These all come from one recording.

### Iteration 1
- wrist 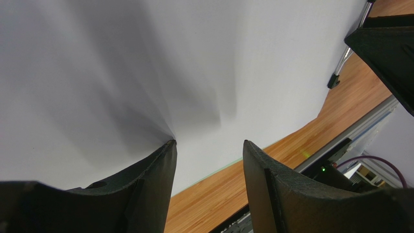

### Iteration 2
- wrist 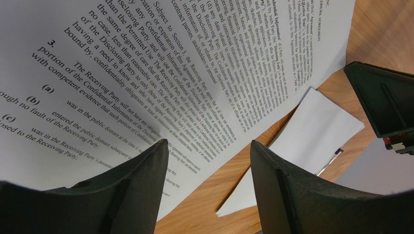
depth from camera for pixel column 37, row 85 9.5 cm
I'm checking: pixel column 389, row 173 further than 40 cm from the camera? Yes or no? yes
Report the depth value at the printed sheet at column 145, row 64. 11.7 cm
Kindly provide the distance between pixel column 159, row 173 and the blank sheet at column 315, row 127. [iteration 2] 26.7 cm
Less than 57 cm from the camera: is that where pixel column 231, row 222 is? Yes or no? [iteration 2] yes
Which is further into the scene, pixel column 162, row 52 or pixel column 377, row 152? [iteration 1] pixel column 377, row 152
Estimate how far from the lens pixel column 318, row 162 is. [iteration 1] 40.7 cm
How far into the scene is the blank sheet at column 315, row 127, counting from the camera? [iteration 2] 31.1 cm
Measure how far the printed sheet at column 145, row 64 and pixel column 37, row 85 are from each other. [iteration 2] 5.1 cm
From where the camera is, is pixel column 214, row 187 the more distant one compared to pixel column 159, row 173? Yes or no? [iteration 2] yes
